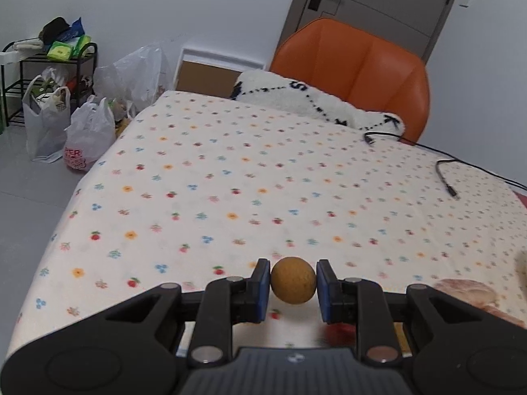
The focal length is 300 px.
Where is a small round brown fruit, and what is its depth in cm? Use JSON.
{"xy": [292, 274], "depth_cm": 14.2}
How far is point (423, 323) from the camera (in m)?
0.075
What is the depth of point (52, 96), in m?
0.967
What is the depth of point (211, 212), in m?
0.226
